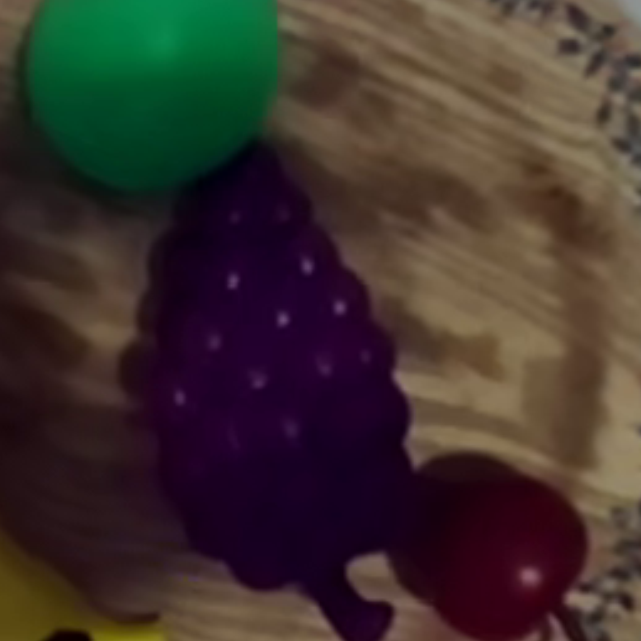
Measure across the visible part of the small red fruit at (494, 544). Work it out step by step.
True size: about 4.8 cm
Opposite edges: (458, 633), (522, 477)
Apparent size = sqrt((522 - 458)^2 + (633 - 477)^2) = 169 px
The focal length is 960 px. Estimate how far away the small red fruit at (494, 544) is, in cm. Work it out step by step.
Depth = focal length * true size / apparent size = 960 * 4.8 / 169 = 27.3 cm
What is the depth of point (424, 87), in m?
0.275
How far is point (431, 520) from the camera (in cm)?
27.5
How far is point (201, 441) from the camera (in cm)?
23.4
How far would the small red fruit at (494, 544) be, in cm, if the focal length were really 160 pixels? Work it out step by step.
Depth = focal length * true size / apparent size = 160 * 4.8 / 169 = 4.5 cm
